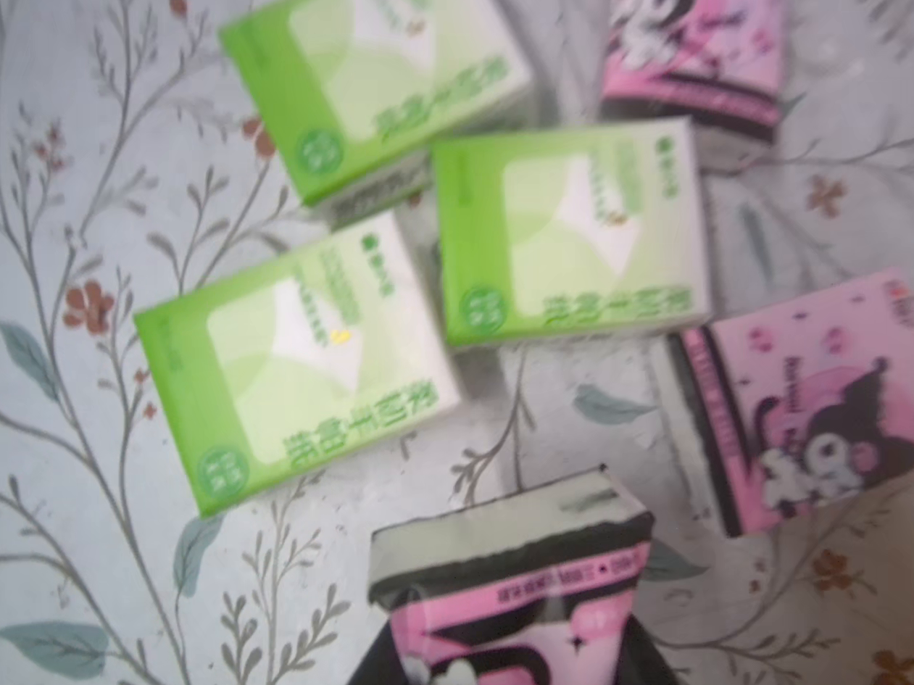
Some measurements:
(1) Is the green packet at (301, 365)'s center x pixel coordinate greater than the pink cartoon tissue packet at (818, 407)'s? Answer in JSON.
Solution: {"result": "no"}
(2) Knock the pink cartoon tissue packet at (818, 407) into the green packet at (301, 365): which way does the green packet at (301, 365) go on camera, left or right? Answer in JSON.
Solution: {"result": "left"}
